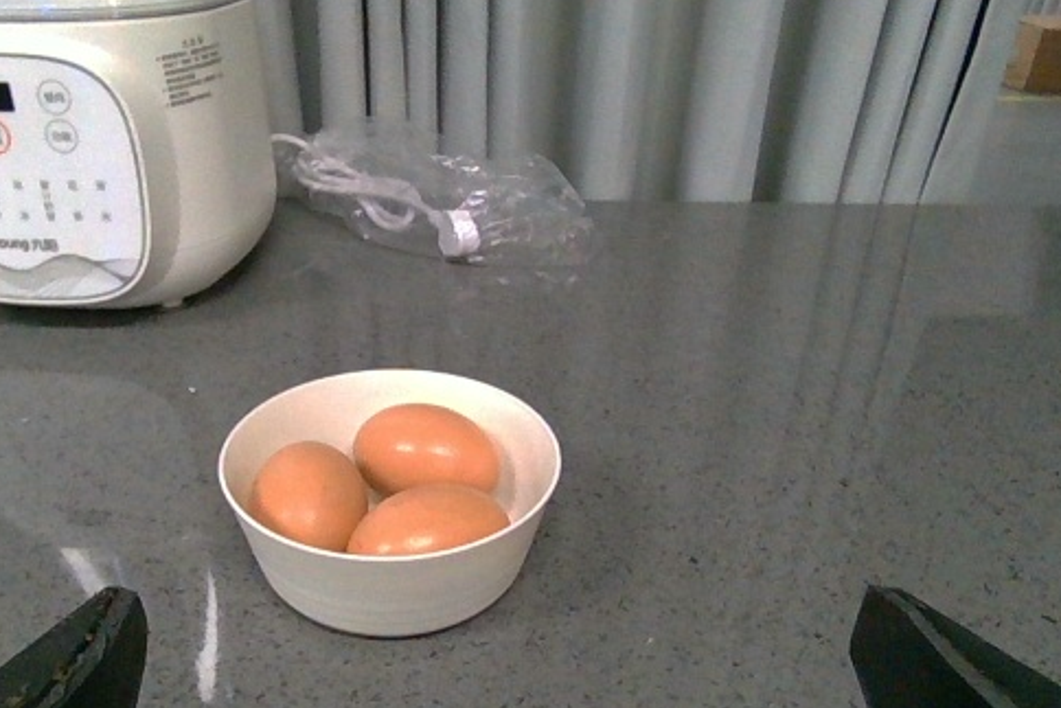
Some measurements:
(1) To slide the white bowl at [354, 592] to the nearest side edge of the photo, which way should it move, left or right?
Solution: left
(2) If air were blown at the white bowl at [354, 592] from the photo's middle outward, which way would the white bowl at [354, 592] be pushed, left or right?
Solution: left
